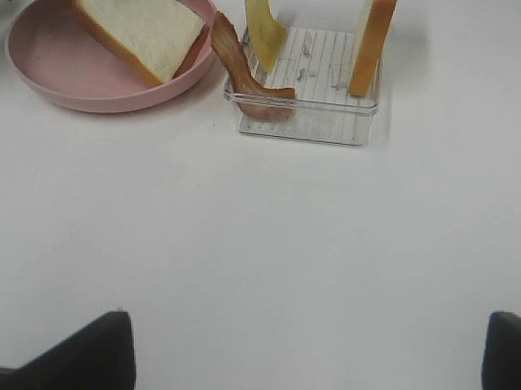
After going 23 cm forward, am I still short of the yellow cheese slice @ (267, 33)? Yep
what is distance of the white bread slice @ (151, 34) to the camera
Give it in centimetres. Approx. 48.4 cm
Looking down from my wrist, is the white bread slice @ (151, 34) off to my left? Yep
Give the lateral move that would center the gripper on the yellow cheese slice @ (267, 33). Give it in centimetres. 3.4 cm left
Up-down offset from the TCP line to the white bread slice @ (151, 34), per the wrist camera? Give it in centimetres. 6.8 cm up
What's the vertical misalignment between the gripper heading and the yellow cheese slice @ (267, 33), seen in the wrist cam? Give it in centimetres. 6.9 cm up
